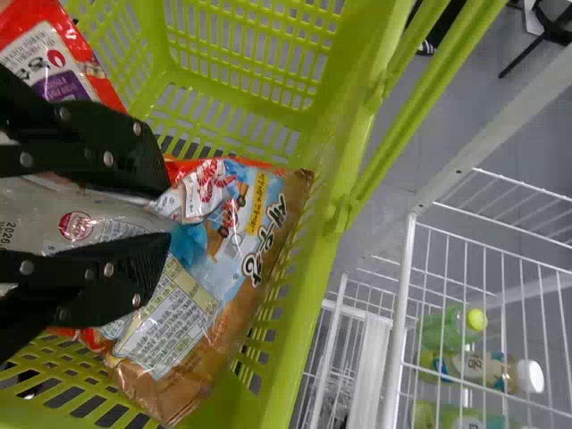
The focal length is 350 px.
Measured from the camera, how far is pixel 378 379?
0.694m

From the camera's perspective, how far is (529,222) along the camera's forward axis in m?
1.389

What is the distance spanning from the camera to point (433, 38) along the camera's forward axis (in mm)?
1716

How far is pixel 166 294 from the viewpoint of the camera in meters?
0.178

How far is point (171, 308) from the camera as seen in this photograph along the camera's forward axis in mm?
177

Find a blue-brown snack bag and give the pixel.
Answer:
(227, 224)

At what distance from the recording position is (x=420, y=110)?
0.459ft
